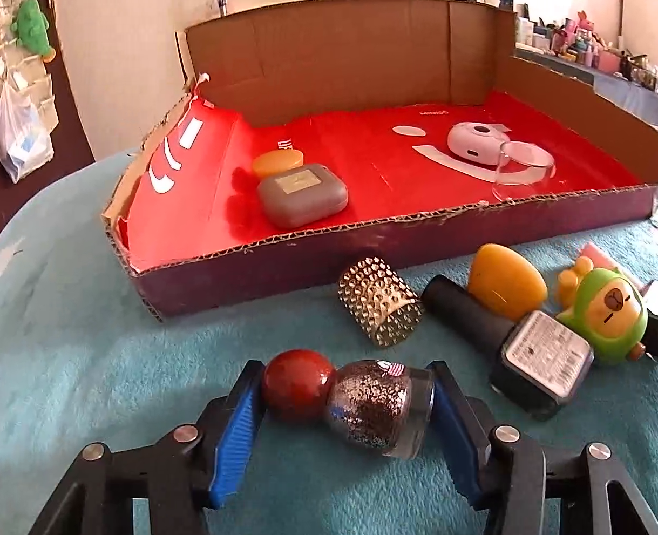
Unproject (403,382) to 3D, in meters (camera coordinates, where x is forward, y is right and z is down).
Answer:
(0.098, 0.023, 0.036)

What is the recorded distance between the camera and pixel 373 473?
0.310ft

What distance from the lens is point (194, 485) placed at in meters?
0.060

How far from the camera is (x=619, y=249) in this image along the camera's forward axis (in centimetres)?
15.7

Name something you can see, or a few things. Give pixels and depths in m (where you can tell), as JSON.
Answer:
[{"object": "gold studded cuff", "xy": [379, 300], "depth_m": 0.125}, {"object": "cardboard tray", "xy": [401, 240], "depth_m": 0.138}, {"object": "round red cap", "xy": [298, 386], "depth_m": 0.099}, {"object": "green capybara toy", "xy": [605, 316], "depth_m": 0.096}, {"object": "dark nail polish bottle", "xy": [509, 344], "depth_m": 0.105}, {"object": "clear glass", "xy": [519, 170]}]

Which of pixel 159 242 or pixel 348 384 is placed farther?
pixel 159 242

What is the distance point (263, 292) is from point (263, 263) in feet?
0.076

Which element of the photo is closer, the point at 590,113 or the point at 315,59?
the point at 590,113

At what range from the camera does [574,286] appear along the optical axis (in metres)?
0.113

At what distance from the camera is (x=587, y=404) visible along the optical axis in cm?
9.6

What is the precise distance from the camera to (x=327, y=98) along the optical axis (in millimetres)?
333

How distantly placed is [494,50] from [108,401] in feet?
1.585

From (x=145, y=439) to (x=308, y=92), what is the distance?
1.119 ft

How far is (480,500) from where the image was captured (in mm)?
58

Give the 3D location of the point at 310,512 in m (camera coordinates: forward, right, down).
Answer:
(0.086, -0.007, 0.078)

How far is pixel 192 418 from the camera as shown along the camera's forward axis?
0.375ft

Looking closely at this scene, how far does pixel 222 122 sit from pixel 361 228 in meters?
0.238
